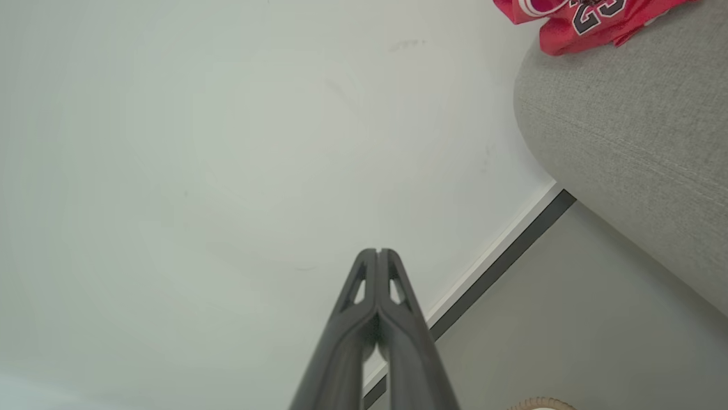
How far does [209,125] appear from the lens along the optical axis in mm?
537

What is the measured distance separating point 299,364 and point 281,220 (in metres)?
0.389

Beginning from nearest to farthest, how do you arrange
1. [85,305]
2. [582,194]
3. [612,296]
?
[582,194] → [612,296] → [85,305]

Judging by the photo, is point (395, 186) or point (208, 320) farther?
point (208, 320)

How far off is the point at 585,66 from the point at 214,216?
0.568m

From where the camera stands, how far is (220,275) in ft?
2.166

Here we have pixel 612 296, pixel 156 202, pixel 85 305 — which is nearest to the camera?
pixel 612 296

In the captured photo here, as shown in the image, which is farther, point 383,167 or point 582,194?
point 383,167

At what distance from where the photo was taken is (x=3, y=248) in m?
0.600

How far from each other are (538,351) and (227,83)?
25.68 inches

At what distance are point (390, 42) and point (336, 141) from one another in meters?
0.164

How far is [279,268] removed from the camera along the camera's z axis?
0.660 m

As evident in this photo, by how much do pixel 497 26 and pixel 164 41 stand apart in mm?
464

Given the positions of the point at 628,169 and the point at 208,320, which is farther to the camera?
the point at 208,320

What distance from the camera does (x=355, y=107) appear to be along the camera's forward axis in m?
0.538

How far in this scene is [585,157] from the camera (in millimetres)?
282

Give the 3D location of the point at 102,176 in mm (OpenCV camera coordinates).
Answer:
(-420, -45, 559)

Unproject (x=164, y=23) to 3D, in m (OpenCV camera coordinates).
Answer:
(-0.265, -0.240, 0.475)

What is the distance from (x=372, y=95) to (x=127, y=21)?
0.338 meters

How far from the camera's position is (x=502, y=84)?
0.536 meters

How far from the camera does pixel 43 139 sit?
52.7 centimetres

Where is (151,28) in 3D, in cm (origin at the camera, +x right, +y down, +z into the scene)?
(-28.3, -23.5, 47.7)

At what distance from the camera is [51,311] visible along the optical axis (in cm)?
66.9
